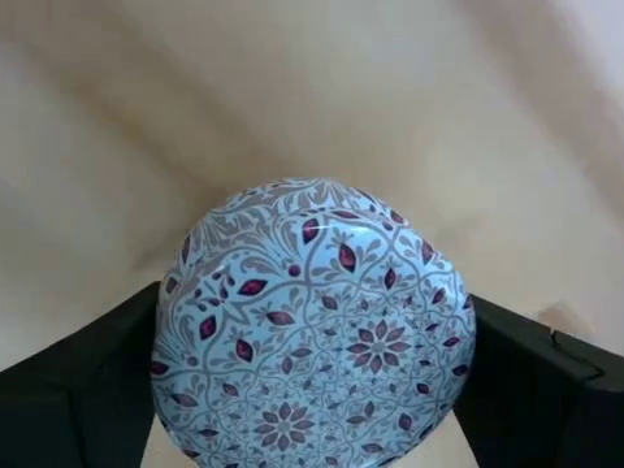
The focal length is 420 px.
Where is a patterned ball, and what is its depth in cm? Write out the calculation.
Pixel: (315, 336)
Edges: (157, 323), (473, 323)
Size in the image = 473 - 157 = 316 px
Actual size ~ 5.9 cm
Distance from the camera = focal length * actual size / size in the image = 420 * 5.9 / 316 = 7.8 cm
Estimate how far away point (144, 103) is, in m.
0.102
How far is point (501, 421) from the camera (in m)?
0.076
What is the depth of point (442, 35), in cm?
10.2
